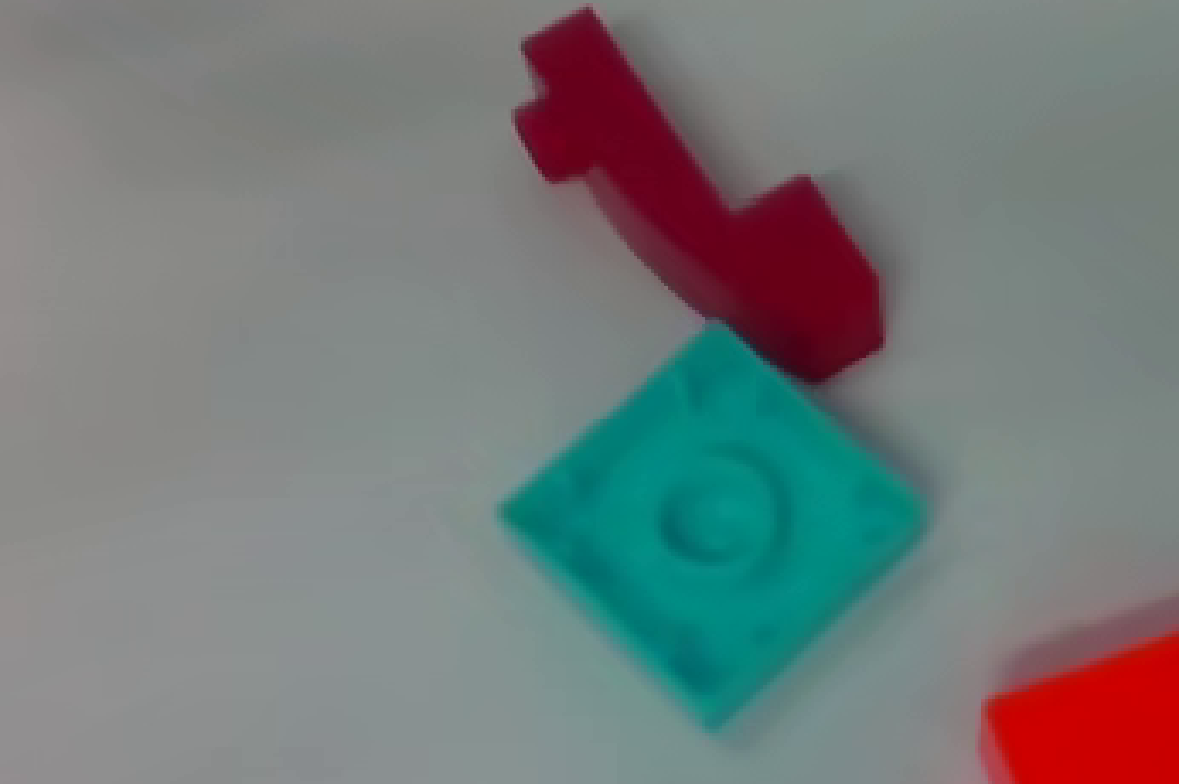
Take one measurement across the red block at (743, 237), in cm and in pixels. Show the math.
Real size ≈ 4.9 cm
Opposite edges: (536, 78), (882, 344)
Size in the image = √((882 - 536)² + (344 - 78)²) = 436 px
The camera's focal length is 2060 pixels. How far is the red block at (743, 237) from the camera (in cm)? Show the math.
Distance = focal length × real size / size in the image = 2060 × 4.9 / 436 = 23.2 cm
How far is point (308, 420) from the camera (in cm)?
22.9
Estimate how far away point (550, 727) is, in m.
0.21
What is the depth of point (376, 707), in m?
0.22
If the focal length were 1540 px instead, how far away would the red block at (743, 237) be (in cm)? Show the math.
Distance = focal length × real size / size in the image = 1540 × 4.9 / 436 = 17.3 cm
